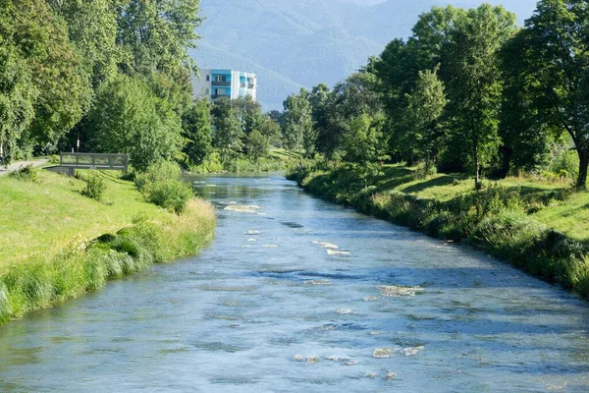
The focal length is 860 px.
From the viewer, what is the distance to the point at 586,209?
49062 mm

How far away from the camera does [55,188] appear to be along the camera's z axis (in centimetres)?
5344

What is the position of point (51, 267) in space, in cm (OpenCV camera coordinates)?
(-909, 266, 3216)

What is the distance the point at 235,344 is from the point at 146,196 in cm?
3582

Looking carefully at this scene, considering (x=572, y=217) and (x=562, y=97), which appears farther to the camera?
(x=562, y=97)

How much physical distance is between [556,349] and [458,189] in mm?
43905

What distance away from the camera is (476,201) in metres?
58.5

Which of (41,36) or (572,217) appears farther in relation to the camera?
(41,36)

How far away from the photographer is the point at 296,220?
65812 mm

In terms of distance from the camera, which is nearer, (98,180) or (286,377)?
(286,377)

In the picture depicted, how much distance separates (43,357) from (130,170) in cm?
5634

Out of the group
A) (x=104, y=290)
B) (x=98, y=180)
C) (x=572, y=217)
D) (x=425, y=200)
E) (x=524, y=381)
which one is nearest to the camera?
(x=524, y=381)

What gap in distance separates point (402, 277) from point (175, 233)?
13.0 meters

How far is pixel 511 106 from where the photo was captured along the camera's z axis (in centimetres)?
6122

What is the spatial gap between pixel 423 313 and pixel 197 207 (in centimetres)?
2994

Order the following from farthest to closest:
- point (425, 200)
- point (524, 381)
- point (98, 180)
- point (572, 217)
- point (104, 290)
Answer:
point (425, 200) > point (98, 180) > point (572, 217) > point (104, 290) > point (524, 381)

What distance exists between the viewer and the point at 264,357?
25.0 metres

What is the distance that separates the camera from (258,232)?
57.0 metres

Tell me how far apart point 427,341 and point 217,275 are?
14185 mm

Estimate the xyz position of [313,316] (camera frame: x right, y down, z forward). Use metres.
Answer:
(0.68, 4.29, 30.62)

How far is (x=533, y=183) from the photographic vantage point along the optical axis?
6469 centimetres

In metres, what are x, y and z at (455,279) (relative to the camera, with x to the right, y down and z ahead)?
(7.25, 3.75, 38.84)

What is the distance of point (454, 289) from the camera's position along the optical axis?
36375 mm
